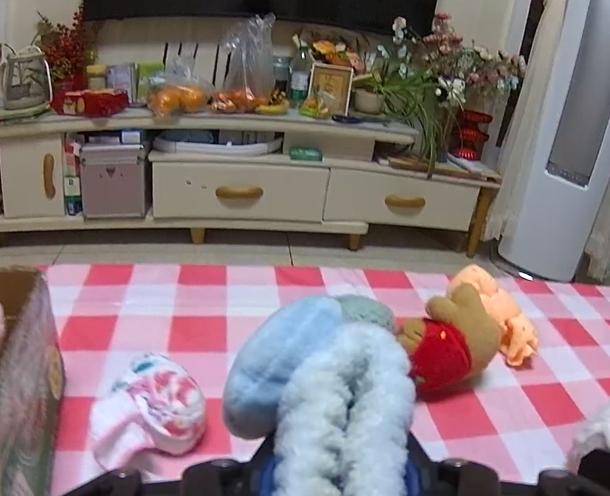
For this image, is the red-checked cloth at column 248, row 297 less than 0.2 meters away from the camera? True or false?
false

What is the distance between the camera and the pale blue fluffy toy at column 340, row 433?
0.11 meters

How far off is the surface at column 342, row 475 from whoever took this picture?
0.10 meters

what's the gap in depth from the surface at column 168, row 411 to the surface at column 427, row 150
1.15 meters

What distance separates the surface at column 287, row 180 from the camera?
1.34 meters

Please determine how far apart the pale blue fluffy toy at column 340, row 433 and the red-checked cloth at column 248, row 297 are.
0.36 meters

